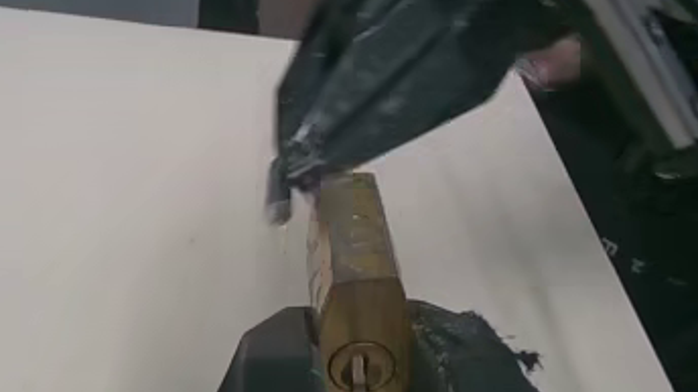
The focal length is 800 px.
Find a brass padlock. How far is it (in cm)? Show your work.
Location: (360, 297)
Edges: (317, 317), (407, 304)
Size in pixels = √((407 − 317)² + (317 − 304)²) = 91 px
Physical size ≈ 1.1 cm
Distance from the camera = focal length × physical size ÷ size in pixels = 800 × 1.1 ÷ 91 = 9.7 cm
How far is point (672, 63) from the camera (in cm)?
15.0
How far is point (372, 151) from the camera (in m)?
0.14
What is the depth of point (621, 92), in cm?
15.3
